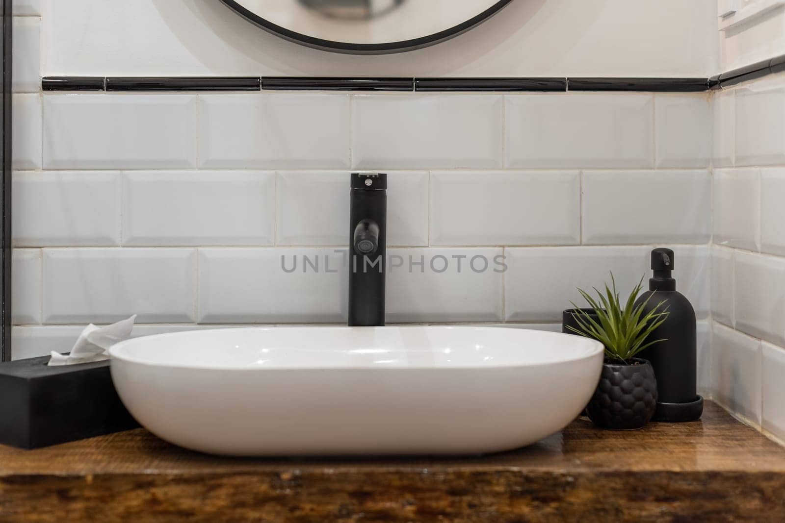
- the white tissue depth: 1.2 m
- the black soap dispenser end-to-end length: 0.2 m
- true length of the sink rim: 0.5 m
- object length the white oval vessel sink: 0.5 m
